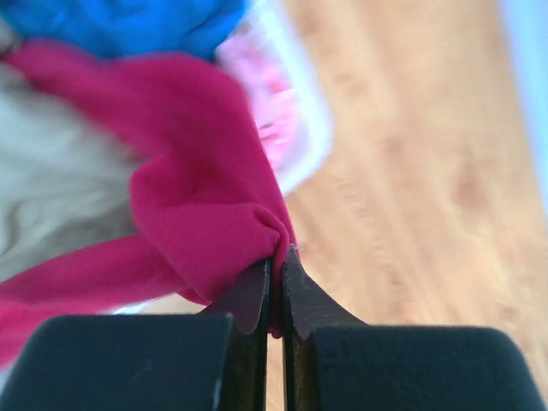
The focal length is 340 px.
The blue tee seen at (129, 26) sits 19.5 cm from the camera.
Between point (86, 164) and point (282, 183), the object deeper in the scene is point (282, 183).
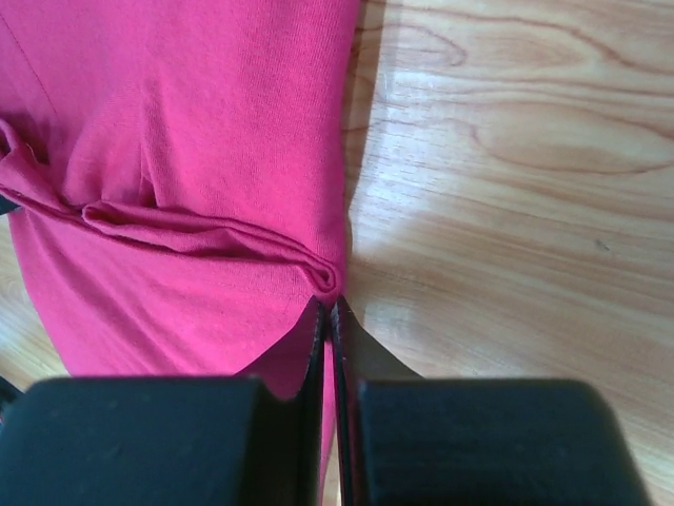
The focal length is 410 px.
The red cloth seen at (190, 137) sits 14.4 cm from the camera.
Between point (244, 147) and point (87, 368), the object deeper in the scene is point (87, 368).
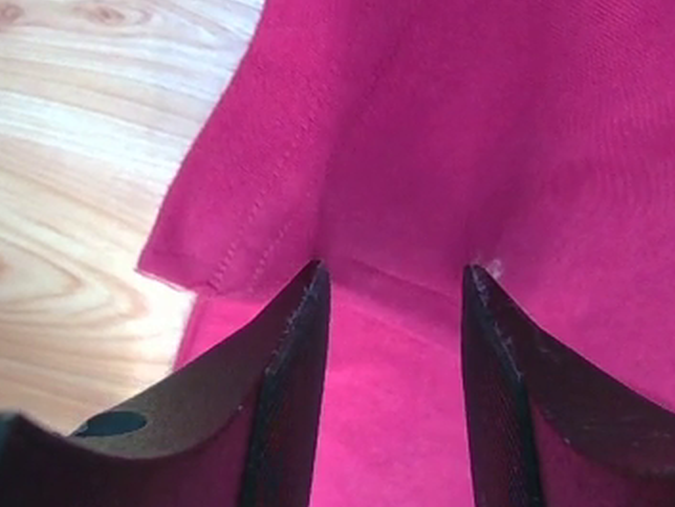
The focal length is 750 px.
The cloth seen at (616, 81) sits 12.3 cm from the camera.
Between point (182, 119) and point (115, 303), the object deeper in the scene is point (115, 303).
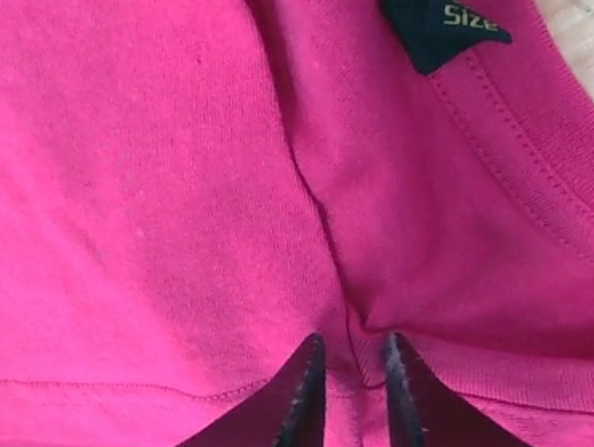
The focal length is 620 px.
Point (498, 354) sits 13.1 cm from the camera.
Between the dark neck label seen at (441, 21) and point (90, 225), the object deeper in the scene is point (90, 225).
